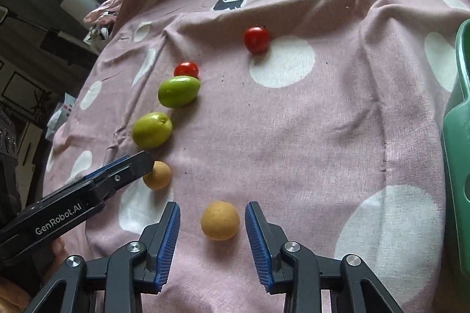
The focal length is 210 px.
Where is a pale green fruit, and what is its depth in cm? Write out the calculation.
Location: (153, 128)
Edges: (144, 115), (159, 145)
Span in the image = sqrt((159 - 144)^2 + (145 - 115)^2) = 34 px
Actual span: about 3.3 cm
Distance = focal length * actual span / span in the image = 210 * 3.3 / 34 = 20.4 cm
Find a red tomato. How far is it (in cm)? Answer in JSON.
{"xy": [256, 37], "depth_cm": 18.7}
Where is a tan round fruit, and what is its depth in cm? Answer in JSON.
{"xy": [219, 221], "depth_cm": 12.9}
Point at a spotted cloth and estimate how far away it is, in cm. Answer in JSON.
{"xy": [324, 130], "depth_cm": 13.7}
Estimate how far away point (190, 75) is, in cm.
22.0
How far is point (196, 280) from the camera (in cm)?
12.0
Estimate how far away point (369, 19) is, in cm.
11.4
